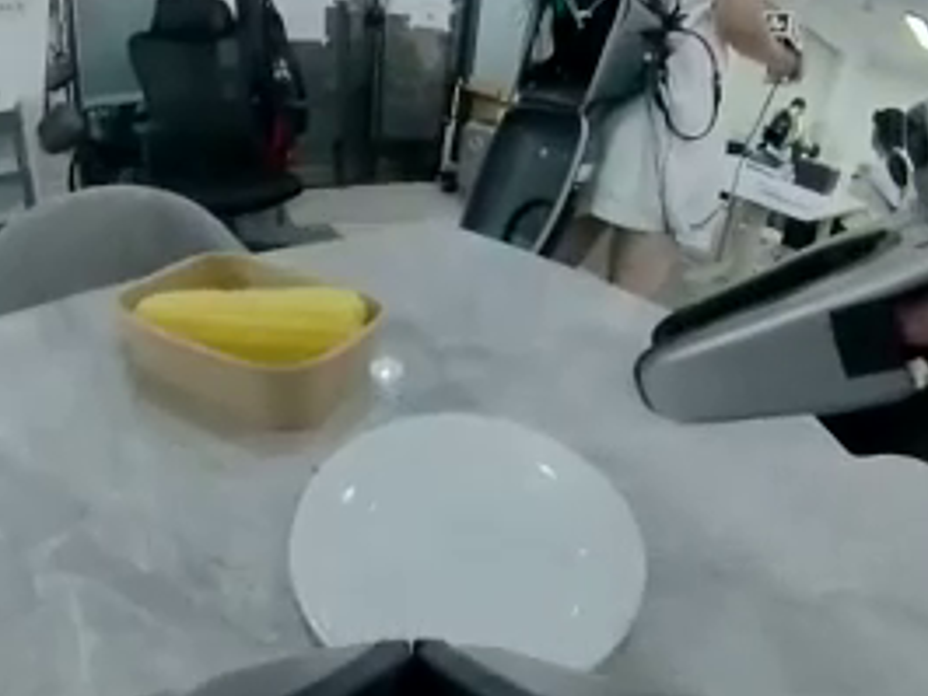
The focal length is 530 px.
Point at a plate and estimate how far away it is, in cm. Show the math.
Pixel: (471, 536)
Endpoints: (294, 518), (646, 552)
Apparent size = √((646 - 294)² + (552 - 518)²) = 354 px
Physical size ≈ 16.6 cm
Depth = focal length · physical size / apparent size = 530 · 16.6 / 354 = 24.9 cm
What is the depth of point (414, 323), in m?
0.423
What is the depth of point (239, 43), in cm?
208.5
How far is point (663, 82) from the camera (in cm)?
90.9
